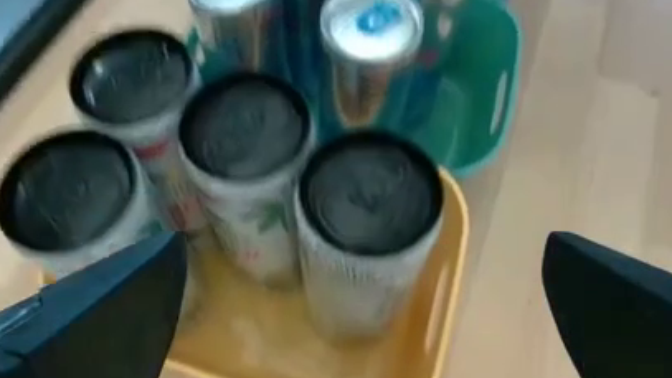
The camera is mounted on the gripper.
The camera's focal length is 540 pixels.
Question: Which sits closer to the camera, the surface at (x=522, y=61) or the surface at (x=154, y=261), in this frame?
Answer: the surface at (x=154, y=261)

Question: How far is the surface at (x=473, y=355) from me, looking through this camera?
Answer: 32.9 centimeters

Question: How much distance separates the camera from the surface at (x=253, y=75)?
Answer: 22.8 centimeters

Question: What's the distance to the surface at (x=331, y=357) from the camera position?
Answer: 32.5 centimeters

